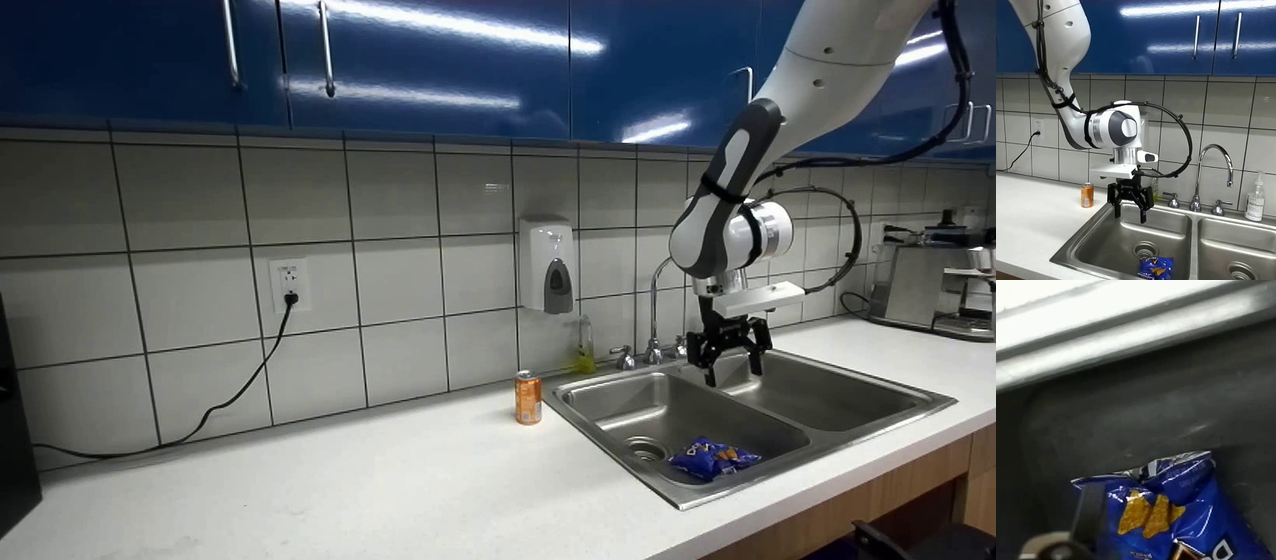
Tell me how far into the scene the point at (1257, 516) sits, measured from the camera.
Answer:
43.0 cm
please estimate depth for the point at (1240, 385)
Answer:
40.4 cm
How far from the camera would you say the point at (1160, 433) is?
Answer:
42.5 cm
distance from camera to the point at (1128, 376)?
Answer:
41.5 cm
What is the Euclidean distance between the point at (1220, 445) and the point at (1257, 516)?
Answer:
7.2 cm
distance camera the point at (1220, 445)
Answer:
41.9 cm
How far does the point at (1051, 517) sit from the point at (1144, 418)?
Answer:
12.1 cm
